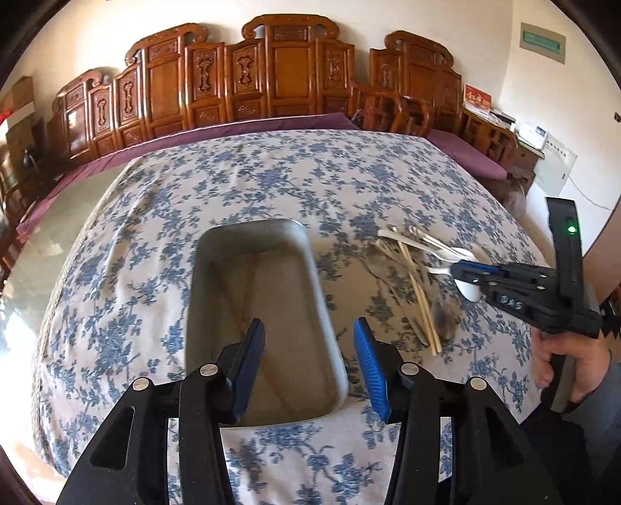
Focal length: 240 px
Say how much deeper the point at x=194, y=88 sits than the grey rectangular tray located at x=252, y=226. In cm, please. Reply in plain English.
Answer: It's 63.3 centimeters farther away.
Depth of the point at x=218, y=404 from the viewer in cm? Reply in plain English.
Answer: Looks like 6.1 centimeters.
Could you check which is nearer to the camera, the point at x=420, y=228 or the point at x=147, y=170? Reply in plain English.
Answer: That's the point at x=420, y=228.
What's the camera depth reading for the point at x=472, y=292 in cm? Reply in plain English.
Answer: Approximately 26.0 centimeters.
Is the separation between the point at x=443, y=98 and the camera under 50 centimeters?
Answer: No
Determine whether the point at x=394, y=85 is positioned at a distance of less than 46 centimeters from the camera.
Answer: No
